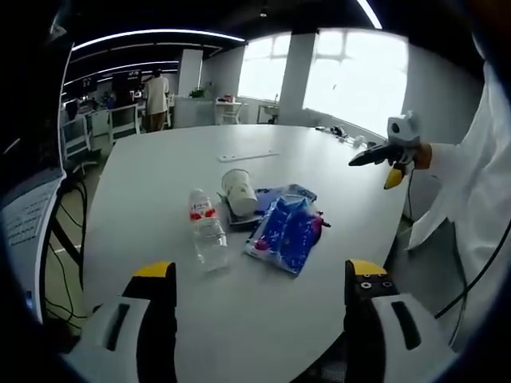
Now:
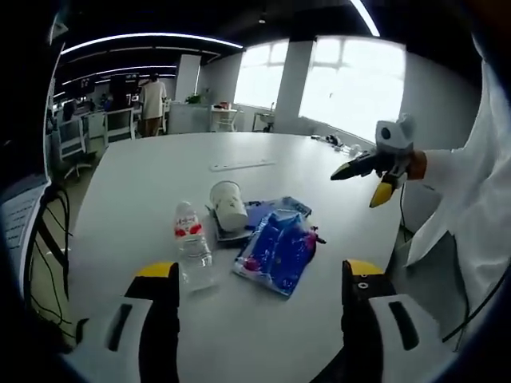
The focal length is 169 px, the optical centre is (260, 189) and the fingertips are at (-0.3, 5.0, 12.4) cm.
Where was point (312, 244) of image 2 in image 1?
[318, 227]
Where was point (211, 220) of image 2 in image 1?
[223, 206]
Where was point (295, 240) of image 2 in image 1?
[302, 223]
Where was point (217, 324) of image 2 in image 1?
[230, 302]
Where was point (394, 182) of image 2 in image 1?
[403, 168]
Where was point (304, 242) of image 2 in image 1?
[310, 225]
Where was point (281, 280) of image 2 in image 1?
[290, 260]
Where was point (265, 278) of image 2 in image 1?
[275, 257]
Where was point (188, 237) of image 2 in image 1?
[203, 220]
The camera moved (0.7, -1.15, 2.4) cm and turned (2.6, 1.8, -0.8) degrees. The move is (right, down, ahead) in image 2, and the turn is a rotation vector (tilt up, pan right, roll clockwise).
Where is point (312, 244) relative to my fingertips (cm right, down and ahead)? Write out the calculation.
Same point in image 1: (318, 227)
Lens distortion: small
Corrected for the turn = (318, 227) rotated by (-2.6, -1.8, 0.8) degrees = (312, 235)
Parallax in y = 235 - 244 = -9 px, too small to triangulate
Depth by eye ≈ 28.9 cm
Right of the camera ≈ 9.6 cm
Down from the camera ≈ 10.1 cm
Offset = (right, down, depth) - fingertips = (9.6, 10.1, 28.9) - (-0.3, 5.0, 12.4) = (9.9, 5.1, 16.5) cm
Would closing now pinch that exact spot? no
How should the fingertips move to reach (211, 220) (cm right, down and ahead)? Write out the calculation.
Same point in image 1: (223, 206)
Lens distortion: small
Corrected for the turn = (223, 206) rotated by (-2.6, -1.8, 0.8) degrees = (217, 213)
Parallax in y = 213 - 220 = -7 px, too small to triangulate
Depth by eye ≈ 32.1 cm
Right of the camera ≈ -9.8 cm
Down from the camera ≈ 6.1 cm
Offset = (right, down, depth) - fingertips = (-9.8, 6.1, 32.1) - (-0.3, 5.0, 12.4) = (-9.5, 1.1, 19.7) cm
Would closing now pinch that exact spot? no
